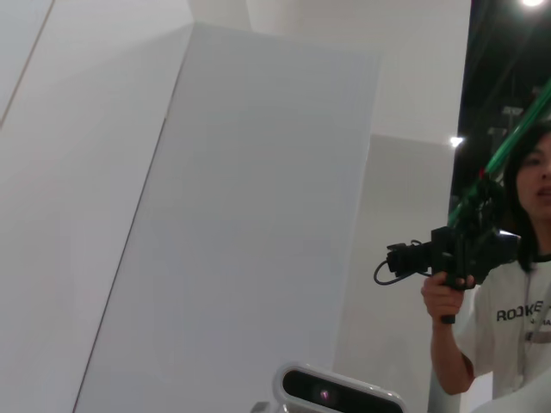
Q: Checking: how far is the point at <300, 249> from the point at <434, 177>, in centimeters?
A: approximately 129.2 centimeters
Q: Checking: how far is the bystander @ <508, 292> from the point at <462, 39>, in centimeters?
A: approximately 152.6 centimeters
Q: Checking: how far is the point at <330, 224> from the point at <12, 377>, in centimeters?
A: approximately 54.3 centimeters
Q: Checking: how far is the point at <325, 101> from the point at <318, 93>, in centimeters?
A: approximately 2.1 centimeters
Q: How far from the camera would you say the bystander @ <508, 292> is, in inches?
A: approximately 44.8 inches
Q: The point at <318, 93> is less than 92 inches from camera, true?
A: yes
